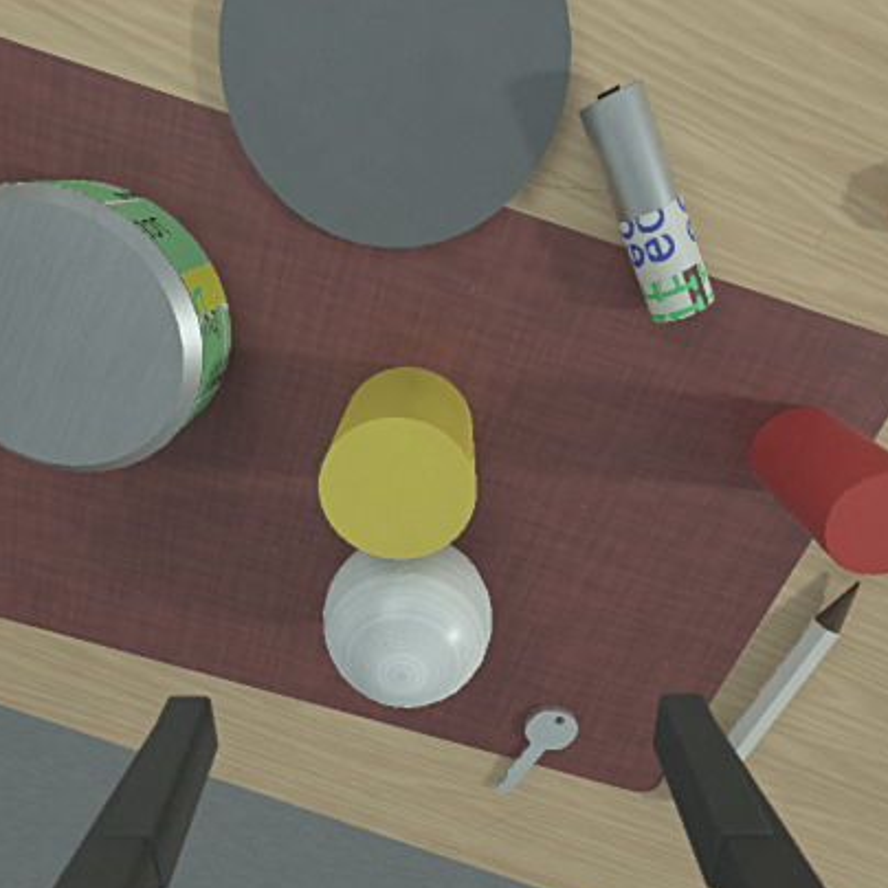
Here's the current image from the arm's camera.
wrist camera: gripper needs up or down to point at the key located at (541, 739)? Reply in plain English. Go down.
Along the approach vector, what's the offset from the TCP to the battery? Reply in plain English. Approx. 4.4 in.
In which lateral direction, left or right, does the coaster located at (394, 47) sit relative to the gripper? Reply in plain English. For the coaster located at (394, 47), it's left.
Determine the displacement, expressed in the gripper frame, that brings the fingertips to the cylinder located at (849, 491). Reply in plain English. 4.4 in to the right, 0.2 in up and 3.0 in forward in the gripper frame.
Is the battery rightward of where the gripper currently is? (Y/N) Y.
